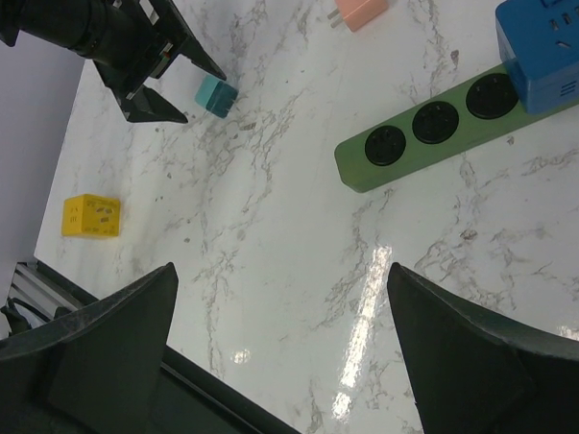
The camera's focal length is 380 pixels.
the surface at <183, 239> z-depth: 49.9 centimeters
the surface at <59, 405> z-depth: 7.3 centimeters
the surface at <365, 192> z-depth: 36.7 centimeters
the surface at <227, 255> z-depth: 45.4 centimeters
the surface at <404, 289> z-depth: 12.9 centimeters
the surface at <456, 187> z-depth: 32.3 centimeters
